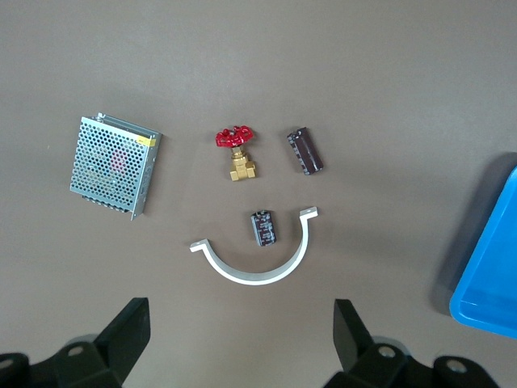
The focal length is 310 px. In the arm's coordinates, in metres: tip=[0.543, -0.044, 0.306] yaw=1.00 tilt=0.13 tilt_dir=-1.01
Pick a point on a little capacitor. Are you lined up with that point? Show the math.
Little capacitor: at (264, 226)
Where the gripper would land: (265, 195)
Gap right in the image ≈ -0.002 m
Gap up in the image ≈ -0.042 m
Image right, in the arm's axes = (cos(yaw), sin(yaw)) = (cos(1.00), sin(1.00)) = (0.540, 0.841)
Image up, in the arm's axes = (-sin(yaw), cos(yaw)) = (-0.841, 0.540)
Move = gap right × image right + gap up × image up = -0.002 × (0.540, 0.841) + (-0.042) × (-0.841, 0.540) = (0.034, -0.024) m
Goal = tip + move = (0.543, -0.044) + (0.034, -0.024) = (0.577, -0.068) m
Length of the move = √(0.034² + (-0.024)²) = 0.042 m
Lined up (within 0.02 m)? 0.042 ≥ 0.02, so no
